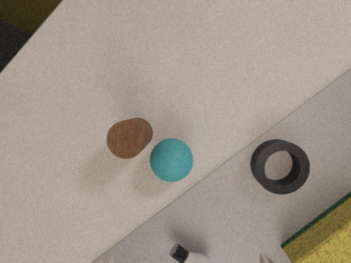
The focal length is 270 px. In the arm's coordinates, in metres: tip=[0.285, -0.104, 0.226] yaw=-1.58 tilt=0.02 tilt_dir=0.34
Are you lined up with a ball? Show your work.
Ball: at (171, 159)
Where the gripper would land: (185, 188)
Gap right in the image ≈ -0.012 m
Gap up in the image ≈ 0.037 m
Image right, in the arm's axes = (cos(yaw), sin(yaw)) = (cos(-1.58), sin(-1.58)) = (-0.009, -1.000)
Image up, in the arm's axes = (-sin(yaw), cos(yaw)) = (1.000, -0.009)
Move = gap right × image right + gap up × image up = -0.012 × (-0.009, -1.000) + 0.037 × (1.000, -0.009) = (0.037, 0.012) m
Target = tip + move = (0.285, -0.104) + (0.037, 0.012) = (0.322, -0.092) m
Length of the move = √(0.037² + 0.012²) = 0.039 m
Lined up (within 0.02 m)? 0.039 ≥ 0.02, so no
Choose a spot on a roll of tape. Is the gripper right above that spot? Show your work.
Roll of tape: at (293, 175)
Where the gripper would land: (185, 188)
Gap right in the image ≈ 0.100 m
Gap up in the image ≈ 0.015 m
Image right, in the arm's axes = (cos(yaw), sin(yaw)) = (cos(-1.58), sin(-1.58)) = (-0.009, -1.000)
Image up, in the arm's axes = (-sin(yaw), cos(yaw)) = (1.000, -0.009)
Move = gap right × image right + gap up × image up = 0.100 × (-0.009, -1.000) + 0.015 × (1.000, -0.009) = (0.014, -0.100) m
Target = tip + move = (0.285, -0.104) + (0.014, -0.100) = (0.299, -0.204) m
Length of the move = √(0.014² + (-0.100)²) = 0.101 m
Lined up (within 0.02 m)? 0.101 ≥ 0.02, so no
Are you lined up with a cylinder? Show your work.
Cylinder: at (129, 138)
Where the gripper would land: (185, 188)
Gap right in the image ≈ -0.045 m
Gap up in the image ≈ 0.058 m
Image right, in the arm's axes = (cos(yaw), sin(yaw)) = (cos(-1.58), sin(-1.58)) = (-0.009, -1.000)
Image up, in the arm's axes = (-sin(yaw), cos(yaw)) = (1.000, -0.009)
Move = gap right × image right + gap up × image up = -0.045 × (-0.009, -1.000) + 0.058 × (1.000, -0.009) = (0.058, 0.044) m
Target = tip + move = (0.285, -0.104) + (0.058, 0.044) = (0.343, -0.060) m
Length of the move = √(0.058² + 0.044²) = 0.073 m
Lined up (within 0.02 m)? 0.073 ≥ 0.02, so no
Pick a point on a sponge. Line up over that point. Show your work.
Sponge: at (323, 237)
Where the gripper would land: (185, 188)
Gap right in the image ≈ 0.120 m
Gap up in the image ≈ -0.035 m
Image right, in the arm's axes = (cos(yaw), sin(yaw)) = (cos(-1.58), sin(-1.58)) = (-0.009, -1.000)
Image up, in the arm's axes = (-sin(yaw), cos(yaw)) = (1.000, -0.009)
Move = gap right × image right + gap up × image up = 0.120 × (-0.009, -1.000) + (-0.035) × (1.000, -0.009) = (-0.036, -0.120) m
Target = tip + move = (0.285, -0.104) + (-0.036, -0.120) = (0.249, -0.224) m
Length of the move = √((-0.036)² + (-0.120)²) = 0.125 m
Lined up to begin with (within 0.02 m)? 0.125 ≥ 0.02, so no
